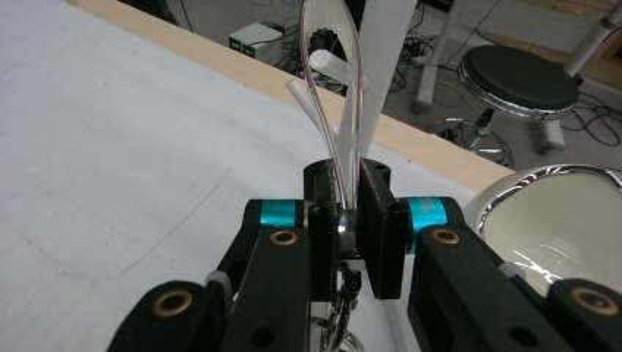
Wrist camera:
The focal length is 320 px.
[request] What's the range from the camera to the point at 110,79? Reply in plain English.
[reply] From the viewpoint of this photo, the point at 110,79 is 35 centimetres away.
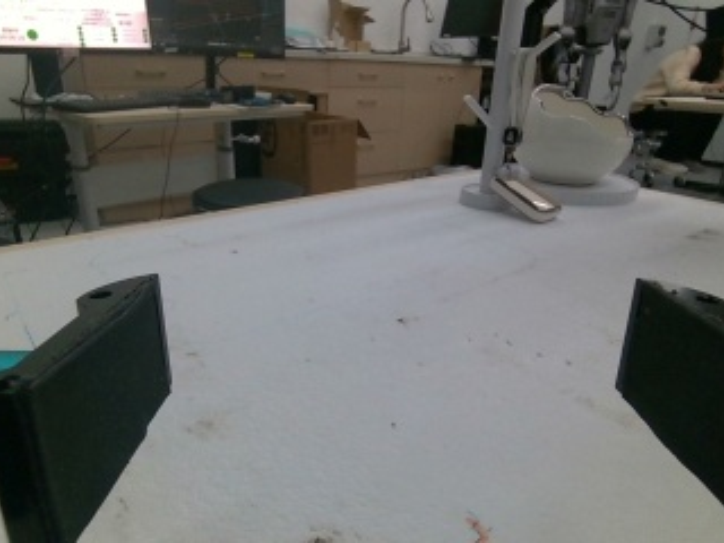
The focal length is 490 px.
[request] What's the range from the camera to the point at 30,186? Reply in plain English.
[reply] From the viewpoint of this photo, the point at 30,186 is 230 centimetres away.
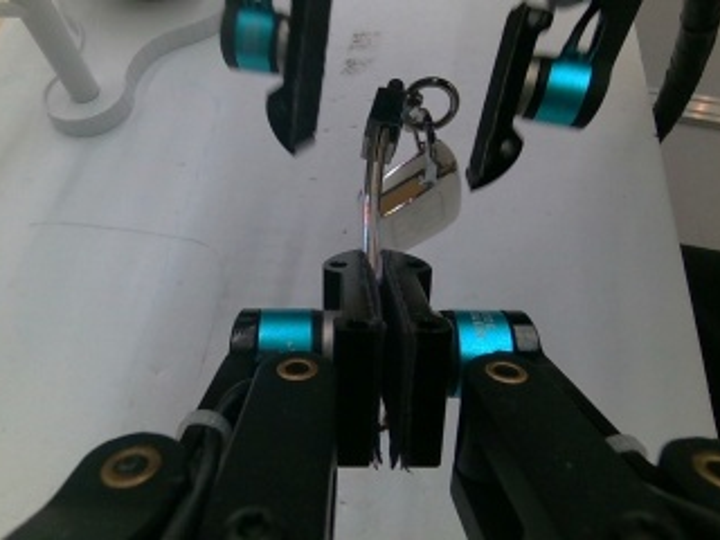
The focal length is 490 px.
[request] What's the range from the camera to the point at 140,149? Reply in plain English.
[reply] From the viewpoint of this photo, the point at 140,149 is 32 centimetres away.
